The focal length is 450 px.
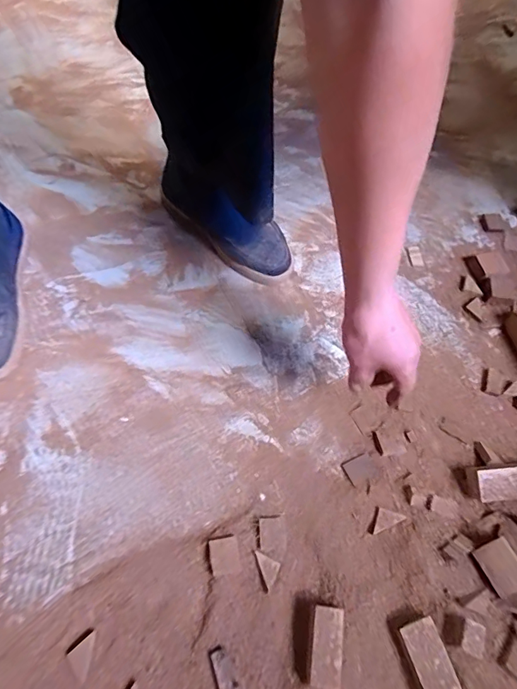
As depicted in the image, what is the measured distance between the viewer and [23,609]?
461mm

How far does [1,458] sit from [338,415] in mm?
416

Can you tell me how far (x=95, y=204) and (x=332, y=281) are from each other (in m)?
0.40

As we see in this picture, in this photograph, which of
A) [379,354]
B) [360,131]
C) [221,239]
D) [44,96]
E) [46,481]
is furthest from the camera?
[44,96]

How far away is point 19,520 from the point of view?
502 millimetres

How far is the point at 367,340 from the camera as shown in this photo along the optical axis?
0.41 meters

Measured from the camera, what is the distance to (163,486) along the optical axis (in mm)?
528

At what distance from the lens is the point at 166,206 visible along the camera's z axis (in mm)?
716

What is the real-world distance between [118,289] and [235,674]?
0.49 m

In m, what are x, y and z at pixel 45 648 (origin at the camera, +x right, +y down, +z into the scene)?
(-0.211, 0.302, 0.443)

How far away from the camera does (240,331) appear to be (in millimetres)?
631

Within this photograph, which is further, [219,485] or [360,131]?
[219,485]

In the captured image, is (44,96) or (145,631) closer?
(145,631)

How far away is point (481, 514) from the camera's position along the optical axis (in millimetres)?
525

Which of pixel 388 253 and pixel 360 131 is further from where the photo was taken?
pixel 388 253

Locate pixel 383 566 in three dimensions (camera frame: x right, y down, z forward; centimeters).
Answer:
(13.9, 24.8, 49.9)

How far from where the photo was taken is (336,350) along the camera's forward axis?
628 mm

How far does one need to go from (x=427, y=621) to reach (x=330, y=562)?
0.354 ft

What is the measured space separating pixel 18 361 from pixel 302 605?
0.46 metres

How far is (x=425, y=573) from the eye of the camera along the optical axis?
1.587 feet

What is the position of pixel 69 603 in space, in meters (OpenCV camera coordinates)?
(-0.196, 0.270, 0.465)

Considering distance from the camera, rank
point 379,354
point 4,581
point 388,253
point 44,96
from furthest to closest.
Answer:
point 44,96 > point 4,581 > point 379,354 > point 388,253

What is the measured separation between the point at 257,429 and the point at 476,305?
1.255 feet
